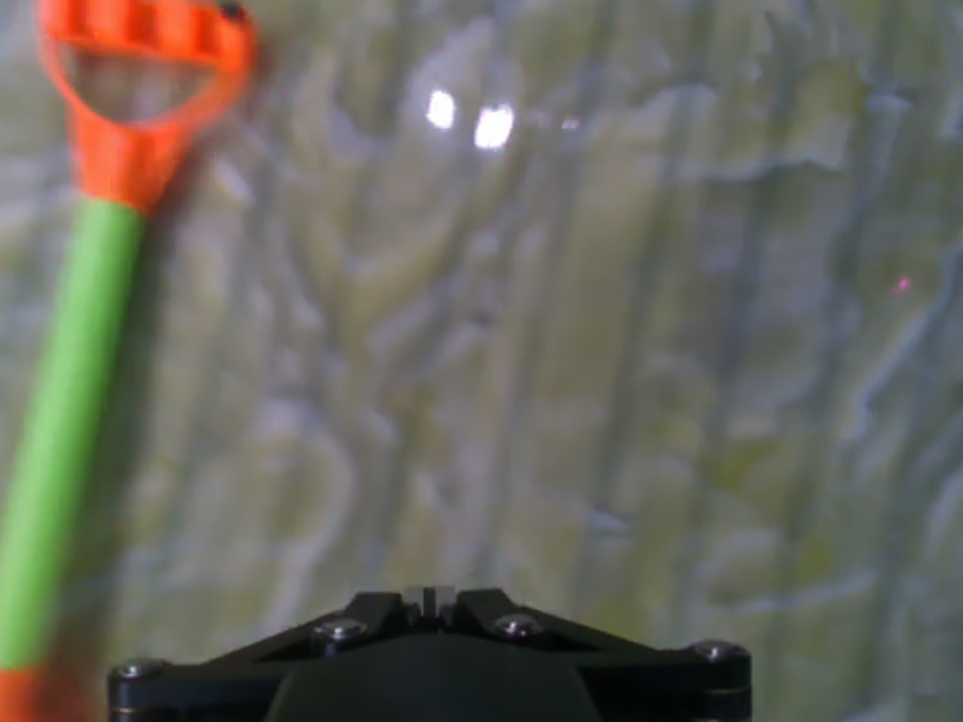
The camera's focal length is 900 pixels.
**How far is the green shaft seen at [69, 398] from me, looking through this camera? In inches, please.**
12.9 inches

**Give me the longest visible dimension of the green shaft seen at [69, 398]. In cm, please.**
16.9 centimetres

